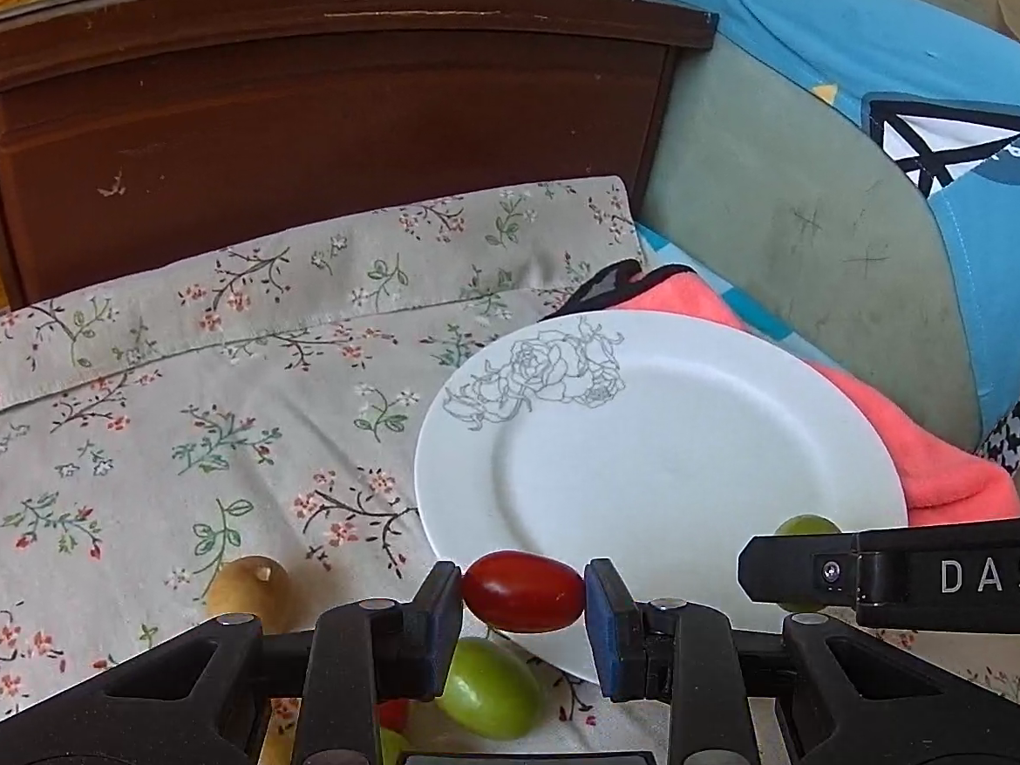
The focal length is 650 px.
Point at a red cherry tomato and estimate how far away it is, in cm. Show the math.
Position in the image: (515, 590)
Edges: (516, 633), (529, 554)
Size in pixels = √((529 − 516)² + (633 − 554)²) = 80 px
Real size ≈ 1.8 cm
Depth = focal length × real size / size in pixels = 650 × 1.8 / 80 = 14.6 cm
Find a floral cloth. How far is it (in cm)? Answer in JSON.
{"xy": [50, 484], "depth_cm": 21.9}
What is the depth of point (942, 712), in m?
0.062
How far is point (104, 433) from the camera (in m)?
0.247
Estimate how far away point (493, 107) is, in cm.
36.6
